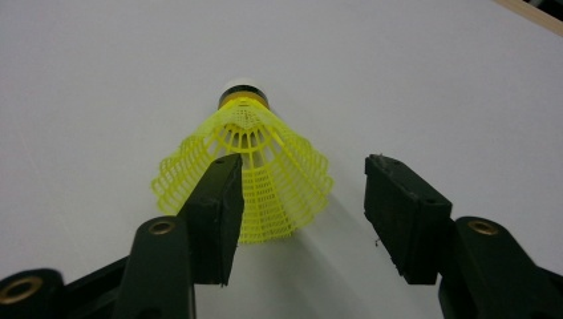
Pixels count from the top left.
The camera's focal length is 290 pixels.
Give me the range from the camera to the spot at <85, 190>. Answer: Maybe 0.133 metres.
Depth ordering question: the spot at <108, 100> in front of the spot at <260, 193> relative to the camera? Answer: Nope.
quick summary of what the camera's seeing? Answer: A yellow plastic shuttlecock lies on a pale, plain surface, with the two gripper fingers in the foreground.
What's the range from the camera to the yellow plastic shuttlecock at <266, 165>? Answer: About 0.145 metres from the camera.
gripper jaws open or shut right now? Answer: Open
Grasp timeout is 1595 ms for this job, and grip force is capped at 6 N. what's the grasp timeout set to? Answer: 1595 ms
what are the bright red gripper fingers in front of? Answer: The gripper fingers are black, not red, and they're in front of a shuttlecock.
what depth is the spot at <263, 76> at Answer: Around 0.186 metres.
